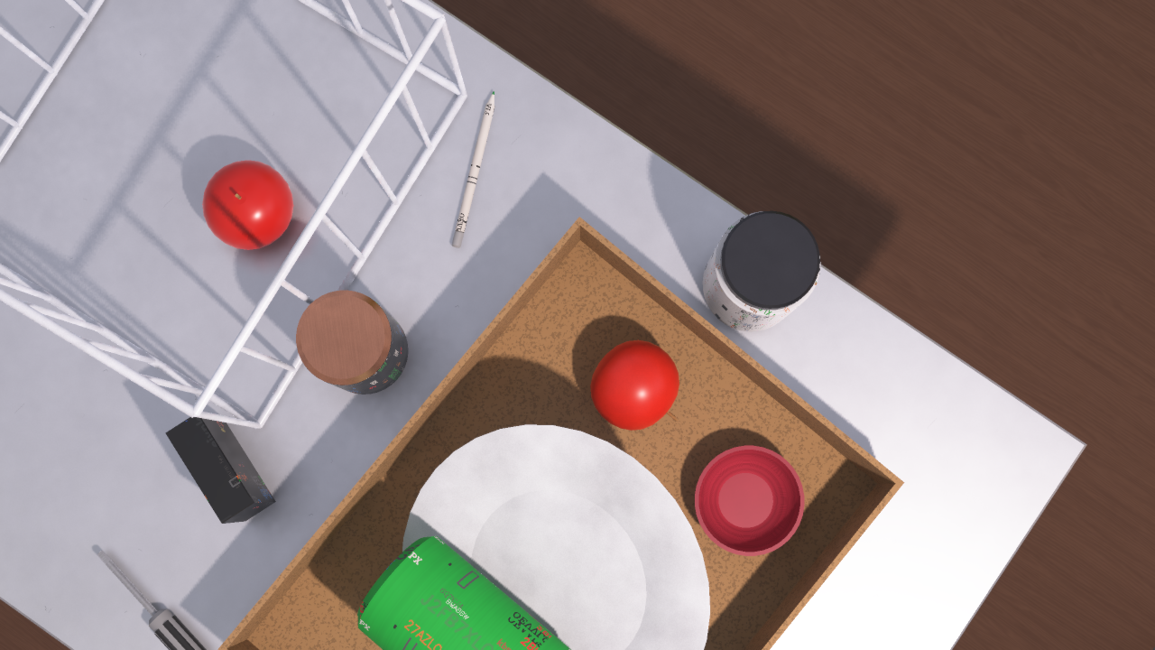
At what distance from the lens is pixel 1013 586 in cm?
189.5

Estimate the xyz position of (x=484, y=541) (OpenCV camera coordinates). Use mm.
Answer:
(-67, 155, 1191)

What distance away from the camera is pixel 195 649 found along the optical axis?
1.23m

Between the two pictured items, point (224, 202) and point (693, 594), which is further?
point (224, 202)

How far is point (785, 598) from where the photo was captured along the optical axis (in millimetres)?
1238

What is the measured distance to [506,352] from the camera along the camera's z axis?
1260 mm

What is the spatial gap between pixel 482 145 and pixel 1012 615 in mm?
964

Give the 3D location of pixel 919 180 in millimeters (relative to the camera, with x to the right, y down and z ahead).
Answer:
(400, -170, 1941)

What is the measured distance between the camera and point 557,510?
1.17m

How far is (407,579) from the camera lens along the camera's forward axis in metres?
1.12

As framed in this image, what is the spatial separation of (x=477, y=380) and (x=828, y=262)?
77.6cm

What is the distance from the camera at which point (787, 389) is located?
118.5cm

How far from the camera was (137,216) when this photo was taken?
1.27 metres

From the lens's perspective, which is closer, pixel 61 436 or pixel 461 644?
pixel 461 644

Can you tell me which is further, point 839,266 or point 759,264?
point 839,266

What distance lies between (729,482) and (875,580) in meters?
0.13

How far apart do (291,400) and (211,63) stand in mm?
269
